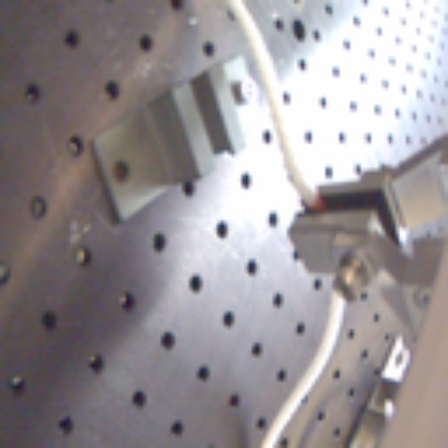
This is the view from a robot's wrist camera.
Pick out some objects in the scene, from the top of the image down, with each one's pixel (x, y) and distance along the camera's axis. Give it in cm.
grey metal bracket: [176, 138]; 14.4 cm
grey metal block: [166, 145]; 15.3 cm
grey metal bracket: [369, 428]; 25.9 cm

